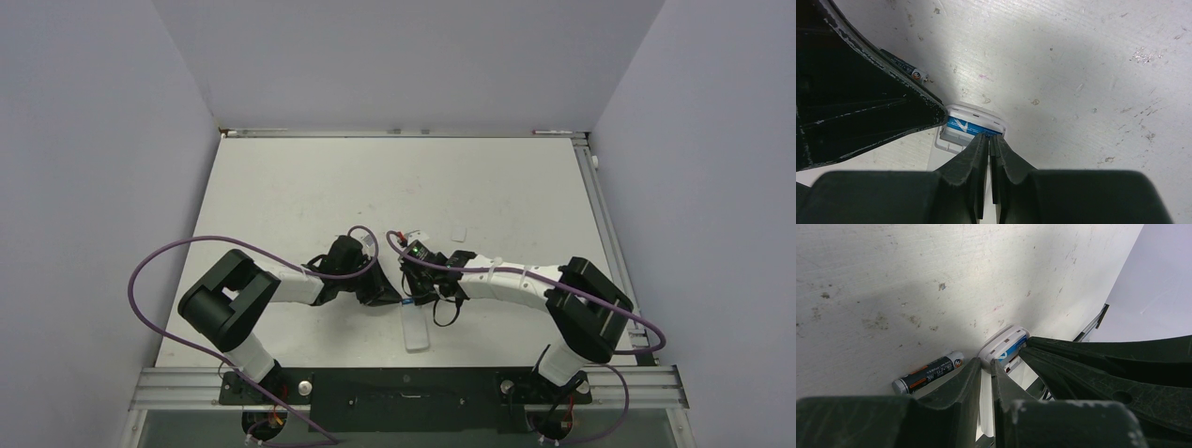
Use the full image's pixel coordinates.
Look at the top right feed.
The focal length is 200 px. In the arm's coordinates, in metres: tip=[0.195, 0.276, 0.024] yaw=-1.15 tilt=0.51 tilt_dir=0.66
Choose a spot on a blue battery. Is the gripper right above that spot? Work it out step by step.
Blue battery: pixel (966, 125)
Spot straight below the gripper: (989, 134)
Gap right in the picture ≈ -0.017 m
Gap up in the picture ≈ 0.006 m
Picture right, in the arm's axes = (cos(yaw), sin(yaw)) = (cos(-1.15), sin(-1.15)) = (0.408, -0.913)
Picture up, in the arm's axes = (-sin(yaw), cos(yaw)) = (0.913, 0.408)
Move = gap right × picture right + gap up × picture up = -0.017 × (0.408, -0.913) + 0.006 × (0.913, 0.408) = (-0.001, 0.018) m
Goal = tip + move = (0.195, 0.276) + (-0.001, 0.018) = (0.194, 0.294) m
Length of the move = √((-0.001)² + 0.018²) = 0.018 m
Lined up (within 0.02 m)? 0.018 < 0.02, so yes
